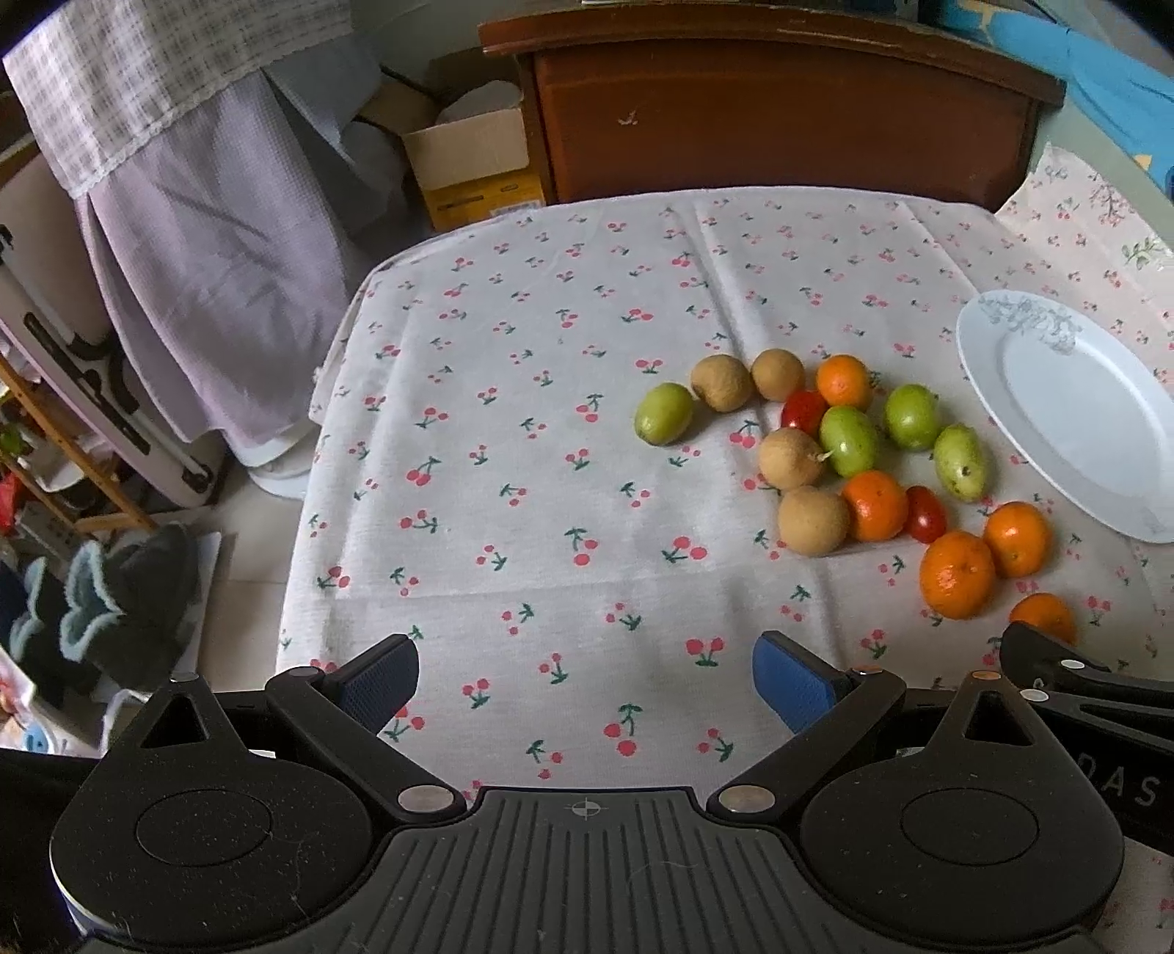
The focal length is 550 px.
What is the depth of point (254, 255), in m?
0.437
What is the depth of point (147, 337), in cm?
44.5
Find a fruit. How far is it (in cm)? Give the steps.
Pixel: (813, 522)
Endpoints: (814, 486), (814, 557)
Span in the image = 557 - 486 = 71 px
True span: about 2.8 cm
Distance = focal length * true span / span in the image = 550 * 2.8 / 71 = 21.7 cm
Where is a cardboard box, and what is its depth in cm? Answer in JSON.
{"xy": [470, 169], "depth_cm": 48.4}
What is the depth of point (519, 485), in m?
0.252
